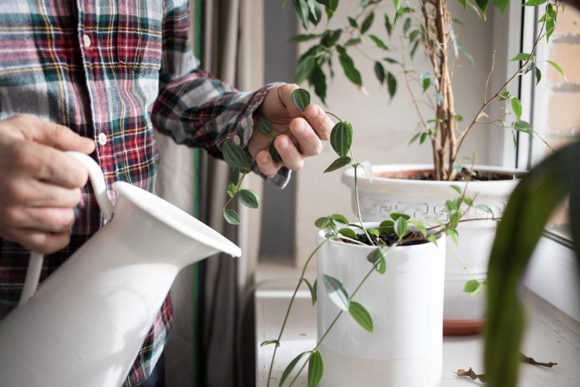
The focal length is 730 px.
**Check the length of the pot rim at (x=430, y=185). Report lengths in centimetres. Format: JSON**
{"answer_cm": 23.3}

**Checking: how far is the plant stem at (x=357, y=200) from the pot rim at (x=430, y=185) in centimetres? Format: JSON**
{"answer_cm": 20.9}

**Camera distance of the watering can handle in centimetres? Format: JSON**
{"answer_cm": 72.4}

